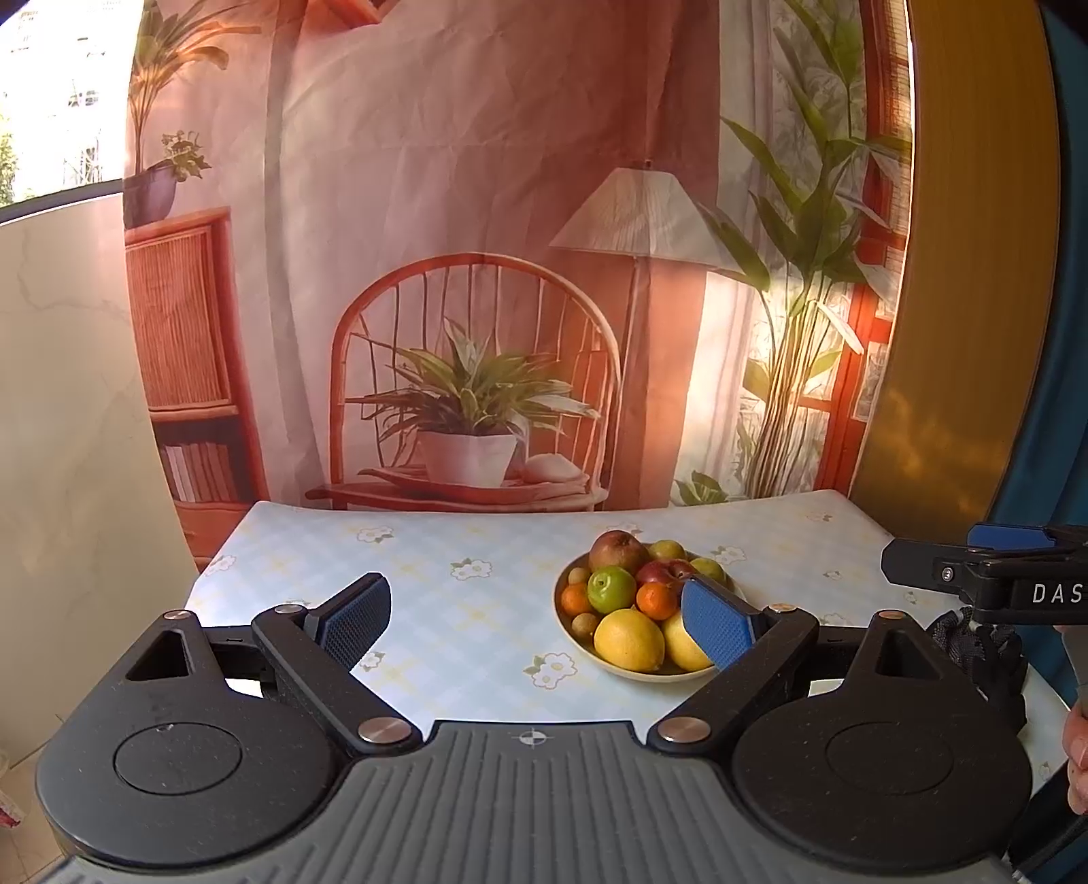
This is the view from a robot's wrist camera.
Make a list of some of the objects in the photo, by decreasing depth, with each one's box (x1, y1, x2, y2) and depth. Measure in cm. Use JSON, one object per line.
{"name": "green apple", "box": [647, 539, 687, 560], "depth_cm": 51.5}
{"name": "brown round fruit", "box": [588, 530, 650, 576], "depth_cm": 49.4}
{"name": "green apple", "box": [690, 557, 726, 585], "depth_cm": 48.5}
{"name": "orange fruit", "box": [560, 583, 594, 617], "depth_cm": 46.4}
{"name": "red apple", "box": [636, 559, 698, 586], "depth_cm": 45.4}
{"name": "brown round fruit", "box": [571, 613, 600, 641], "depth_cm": 43.7}
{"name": "green apple", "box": [588, 566, 637, 615], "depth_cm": 43.6}
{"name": "orange fruit", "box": [636, 582, 679, 621], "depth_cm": 41.1}
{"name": "bowl", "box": [553, 551, 745, 684], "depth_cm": 40.5}
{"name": "yellow fruit", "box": [661, 611, 712, 672], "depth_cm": 39.6}
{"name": "yellow fruit", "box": [594, 609, 665, 673], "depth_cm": 39.5}

